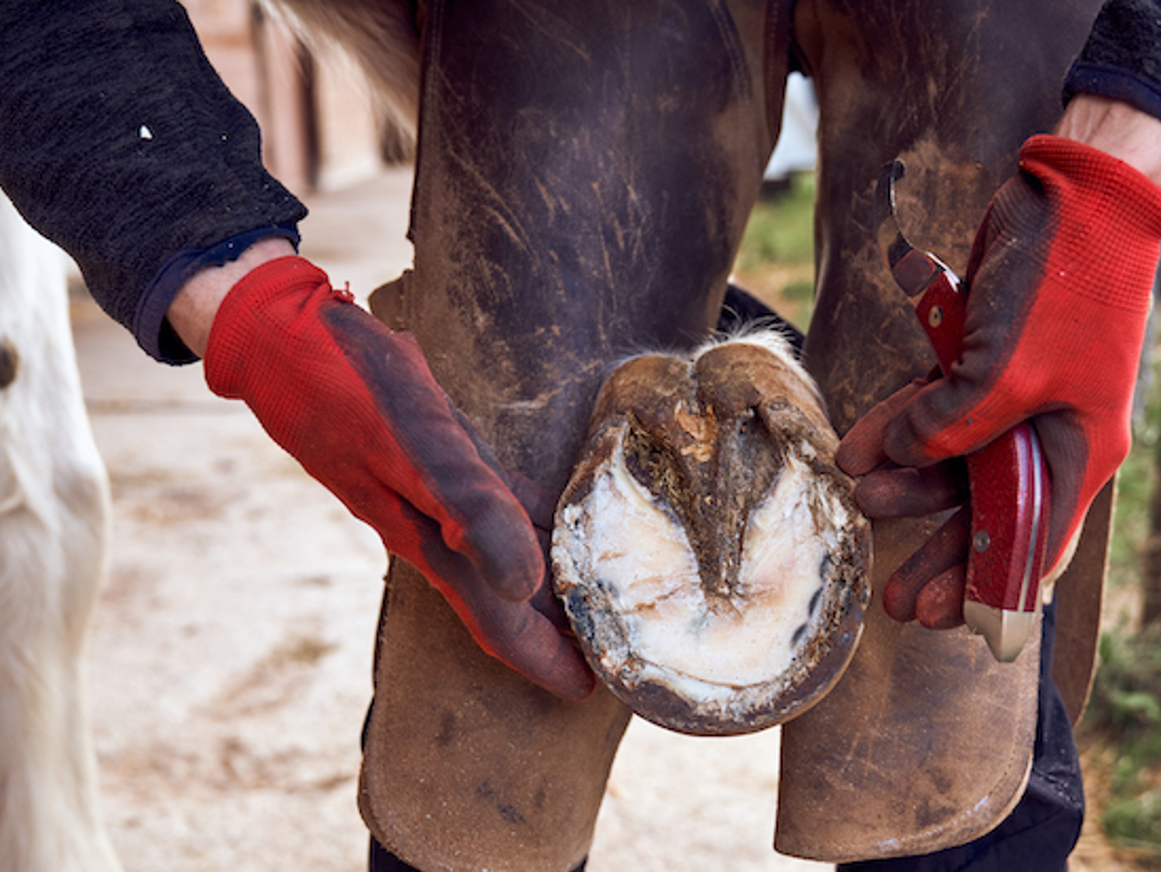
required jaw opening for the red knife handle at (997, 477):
1 inch
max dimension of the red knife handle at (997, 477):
5 inches
